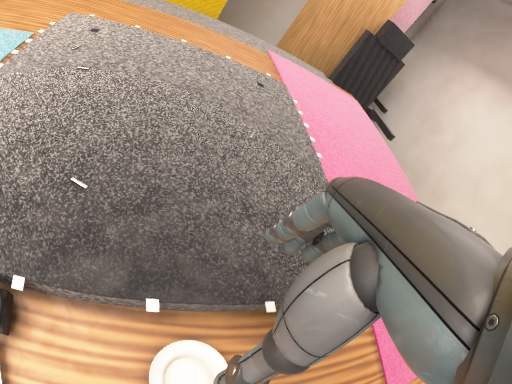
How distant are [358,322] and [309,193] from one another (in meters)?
0.509

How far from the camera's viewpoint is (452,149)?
2.020m

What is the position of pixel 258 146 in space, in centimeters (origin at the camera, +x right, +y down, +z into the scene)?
(0.6, -10.4, 58.3)

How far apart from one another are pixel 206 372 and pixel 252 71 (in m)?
0.883

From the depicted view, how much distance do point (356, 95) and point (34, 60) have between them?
2204 millimetres

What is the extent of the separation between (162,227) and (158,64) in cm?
46.9

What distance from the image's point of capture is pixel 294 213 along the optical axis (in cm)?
18.1

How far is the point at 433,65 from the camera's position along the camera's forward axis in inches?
88.47

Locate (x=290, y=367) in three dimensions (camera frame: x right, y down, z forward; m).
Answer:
(0.015, 0.076, 0.093)

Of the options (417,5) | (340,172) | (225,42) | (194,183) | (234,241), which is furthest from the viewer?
(417,5)

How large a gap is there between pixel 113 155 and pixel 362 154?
3.180 ft

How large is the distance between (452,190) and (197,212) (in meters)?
2.526

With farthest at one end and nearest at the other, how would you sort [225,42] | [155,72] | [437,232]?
1. [225,42]
2. [155,72]
3. [437,232]

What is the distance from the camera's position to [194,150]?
1.537 feet

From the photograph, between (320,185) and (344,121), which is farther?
(344,121)

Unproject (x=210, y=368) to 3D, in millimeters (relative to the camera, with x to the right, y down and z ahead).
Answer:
(-62, 239, 290)

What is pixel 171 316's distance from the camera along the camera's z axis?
1.054 feet

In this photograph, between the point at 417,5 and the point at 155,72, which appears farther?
the point at 417,5

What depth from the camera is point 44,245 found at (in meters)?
0.236

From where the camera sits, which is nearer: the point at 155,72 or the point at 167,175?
the point at 167,175

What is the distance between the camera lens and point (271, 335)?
10.5 centimetres

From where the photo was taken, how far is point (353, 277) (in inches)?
3.14

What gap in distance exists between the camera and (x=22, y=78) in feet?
1.086
